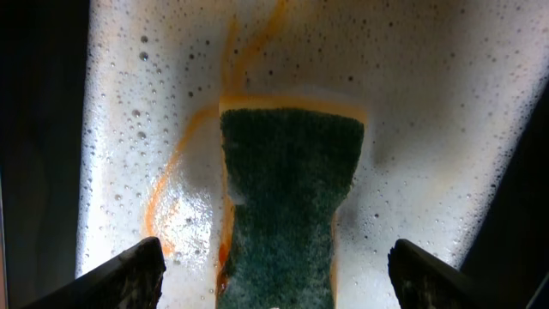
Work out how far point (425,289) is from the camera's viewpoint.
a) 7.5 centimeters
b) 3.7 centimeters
a
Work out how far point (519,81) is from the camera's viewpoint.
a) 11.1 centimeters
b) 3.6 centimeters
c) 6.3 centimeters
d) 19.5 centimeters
a
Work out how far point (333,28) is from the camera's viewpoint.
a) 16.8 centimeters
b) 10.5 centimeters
b
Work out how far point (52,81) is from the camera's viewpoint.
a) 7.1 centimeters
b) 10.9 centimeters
b
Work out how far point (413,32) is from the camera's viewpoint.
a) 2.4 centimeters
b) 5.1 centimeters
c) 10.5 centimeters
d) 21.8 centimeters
c
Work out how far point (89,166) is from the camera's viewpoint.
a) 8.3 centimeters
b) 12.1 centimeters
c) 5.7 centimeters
b
